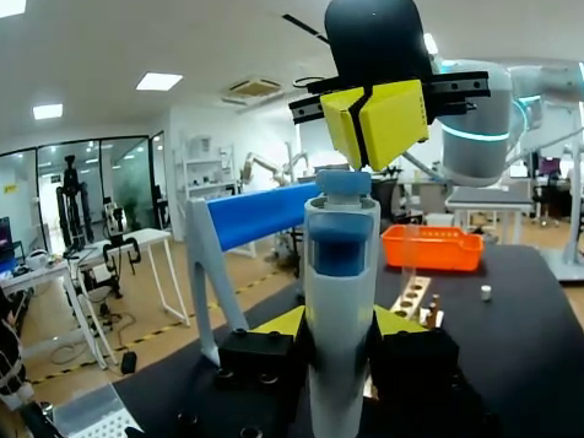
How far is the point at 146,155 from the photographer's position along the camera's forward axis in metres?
5.29

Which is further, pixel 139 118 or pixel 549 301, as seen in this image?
pixel 139 118

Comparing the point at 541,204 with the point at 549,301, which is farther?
the point at 541,204

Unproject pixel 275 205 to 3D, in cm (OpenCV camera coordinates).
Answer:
(-2.6, -2.1, 40.9)

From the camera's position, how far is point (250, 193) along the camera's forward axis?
1.255 ft

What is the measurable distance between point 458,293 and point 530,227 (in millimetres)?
4041

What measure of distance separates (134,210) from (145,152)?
1.32 meters

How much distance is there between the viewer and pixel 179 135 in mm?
4541

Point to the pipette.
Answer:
(341, 295)

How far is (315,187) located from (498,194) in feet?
7.07

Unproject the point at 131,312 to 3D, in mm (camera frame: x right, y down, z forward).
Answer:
(-1560, 875, 2033)

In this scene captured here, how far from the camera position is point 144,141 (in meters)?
5.21

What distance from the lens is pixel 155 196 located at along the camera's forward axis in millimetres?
5477

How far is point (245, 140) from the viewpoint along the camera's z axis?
5.65m

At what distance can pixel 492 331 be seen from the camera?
324 millimetres

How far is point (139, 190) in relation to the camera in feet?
17.25

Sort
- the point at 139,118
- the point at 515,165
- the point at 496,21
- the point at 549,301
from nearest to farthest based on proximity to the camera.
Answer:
the point at 549,301 < the point at 496,21 < the point at 515,165 < the point at 139,118

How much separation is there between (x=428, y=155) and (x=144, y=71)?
201.71 inches
